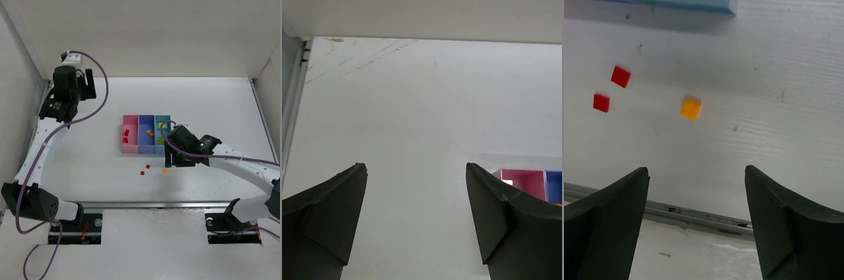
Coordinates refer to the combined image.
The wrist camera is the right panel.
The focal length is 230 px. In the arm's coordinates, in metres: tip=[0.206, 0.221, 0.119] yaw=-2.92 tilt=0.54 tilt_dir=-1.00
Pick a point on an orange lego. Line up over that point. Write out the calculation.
Orange lego: pixel (690, 108)
Where the gripper would land: (718, 127)
Offset right in the image ≈ -0.027 m
Offset up in the image ≈ 0.020 m
Image right, in the arm's axes = (cos(yaw), sin(yaw)) = (cos(-2.92), sin(-2.92)) = (-0.976, -0.220)
Image up, in the arm's axes = (-sin(yaw), cos(yaw)) = (0.220, -0.976)
Move = offset right × image right + offset up × image up = -0.027 × (-0.976, -0.220) + 0.020 × (0.220, -0.976) = (0.031, -0.014) m
Goal = tip + move = (0.206, 0.221) + (0.031, -0.014) = (0.237, 0.207) m
Length of the move = √(0.031² + (-0.014)²) = 0.034 m
Lined up before moving (within 0.02 m)? 0.034 ≥ 0.02, so no
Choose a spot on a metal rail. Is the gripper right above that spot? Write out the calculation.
Metal rail: pixel (691, 212)
Where the gripper would land: (718, 127)
Offset right in the image ≈ -0.033 m
Offset up in the image ≈ -0.116 m
Image right, in the arm's axes = (cos(yaw), sin(yaw)) = (cos(-2.92), sin(-2.92)) = (-0.976, -0.220)
Image up, in the arm's axes = (-sin(yaw), cos(yaw)) = (0.220, -0.976)
Move = offset right × image right + offset up × image up = -0.033 × (-0.976, -0.220) + (-0.116) × (0.220, -0.976) = (0.007, 0.120) m
Goal = tip + move = (0.206, 0.221) + (0.007, 0.120) = (0.213, 0.341) m
Length of the move = √(0.007² + 0.120²) = 0.120 m
Lined up (within 0.02 m)? 0.120 ≥ 0.02, so no
